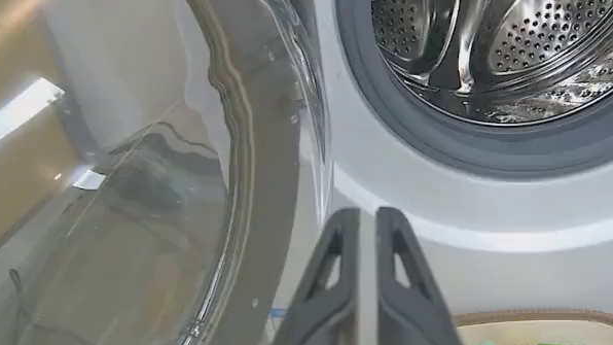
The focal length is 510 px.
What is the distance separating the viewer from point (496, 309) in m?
0.55

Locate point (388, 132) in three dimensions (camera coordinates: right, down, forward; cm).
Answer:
(7.6, -3.7, 47.2)

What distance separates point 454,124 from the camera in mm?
481

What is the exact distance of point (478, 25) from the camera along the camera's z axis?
29.82 inches

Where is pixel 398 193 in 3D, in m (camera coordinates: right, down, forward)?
(0.092, 0.022, 0.506)

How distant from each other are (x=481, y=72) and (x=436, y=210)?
0.38m

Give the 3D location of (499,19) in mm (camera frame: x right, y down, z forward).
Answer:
(292, -234, 745)

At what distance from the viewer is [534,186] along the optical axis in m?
0.47

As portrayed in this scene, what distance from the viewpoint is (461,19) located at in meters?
0.76

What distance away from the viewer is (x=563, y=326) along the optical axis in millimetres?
514

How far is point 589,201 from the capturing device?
0.47m

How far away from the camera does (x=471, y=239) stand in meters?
0.51

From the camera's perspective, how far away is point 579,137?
45.3 centimetres
